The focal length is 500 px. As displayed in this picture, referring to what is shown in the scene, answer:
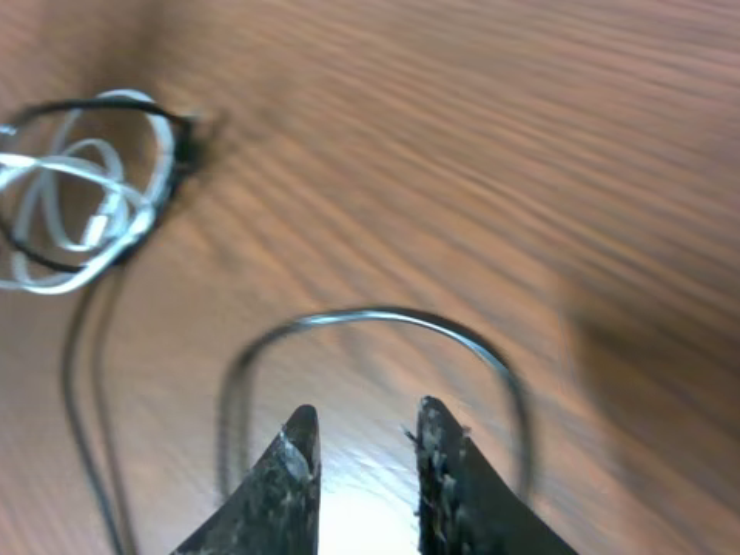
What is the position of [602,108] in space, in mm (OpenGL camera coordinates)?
(88, 64, -192)

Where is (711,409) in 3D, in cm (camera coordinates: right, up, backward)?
(10.4, -4.0, -15.4)

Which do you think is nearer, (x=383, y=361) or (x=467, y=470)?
(x=467, y=470)

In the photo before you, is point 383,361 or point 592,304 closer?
point 592,304

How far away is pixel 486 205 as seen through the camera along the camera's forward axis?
19.8cm

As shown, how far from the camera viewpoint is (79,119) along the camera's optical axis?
0.31 m

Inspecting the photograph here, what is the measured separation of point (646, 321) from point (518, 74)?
11.1 centimetres

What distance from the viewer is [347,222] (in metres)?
0.22

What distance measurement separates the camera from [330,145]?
23.3 cm

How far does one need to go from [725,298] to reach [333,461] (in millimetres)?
146

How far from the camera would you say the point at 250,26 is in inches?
10.87

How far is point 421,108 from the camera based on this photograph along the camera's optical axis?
0.724 ft

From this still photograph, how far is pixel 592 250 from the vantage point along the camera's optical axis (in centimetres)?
17.9

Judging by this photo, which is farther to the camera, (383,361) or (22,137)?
(22,137)

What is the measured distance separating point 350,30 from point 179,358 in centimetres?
18.1

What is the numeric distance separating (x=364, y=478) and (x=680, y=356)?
11.5cm

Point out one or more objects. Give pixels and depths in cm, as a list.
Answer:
- white coil (70, 208): 29.0 cm

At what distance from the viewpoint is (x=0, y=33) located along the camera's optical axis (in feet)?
1.24
